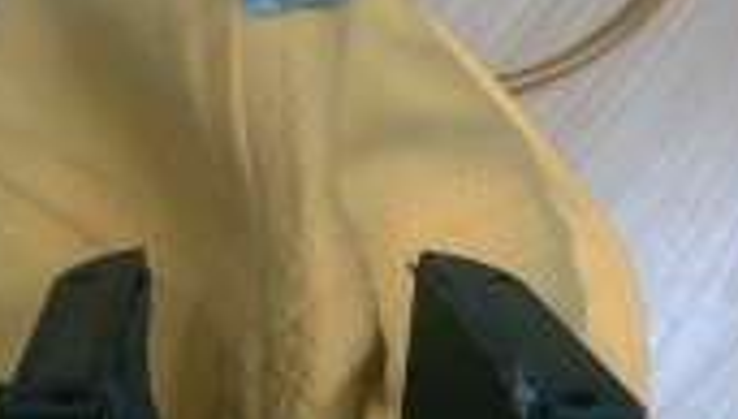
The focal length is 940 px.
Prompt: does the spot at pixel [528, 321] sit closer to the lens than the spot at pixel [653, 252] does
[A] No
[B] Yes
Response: B

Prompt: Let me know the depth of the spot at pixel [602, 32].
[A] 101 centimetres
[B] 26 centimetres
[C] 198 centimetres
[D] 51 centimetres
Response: B

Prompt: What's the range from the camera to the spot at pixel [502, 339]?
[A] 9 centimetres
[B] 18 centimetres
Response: A

